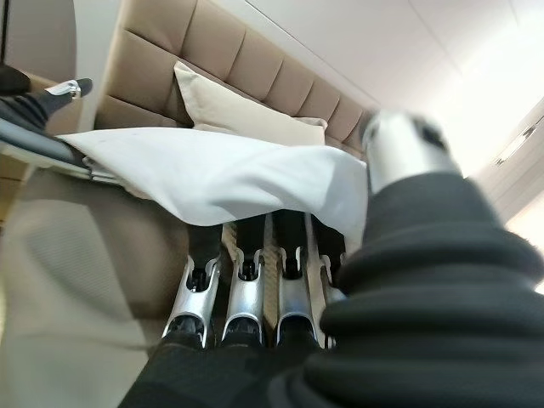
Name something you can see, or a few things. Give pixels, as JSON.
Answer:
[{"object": "cloth", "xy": [213, 174]}]

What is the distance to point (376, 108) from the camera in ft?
5.43

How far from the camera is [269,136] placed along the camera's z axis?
104.6cm

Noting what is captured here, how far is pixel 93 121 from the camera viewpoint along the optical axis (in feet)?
3.33

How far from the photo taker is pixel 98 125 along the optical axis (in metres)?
1.00

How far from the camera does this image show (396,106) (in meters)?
1.72
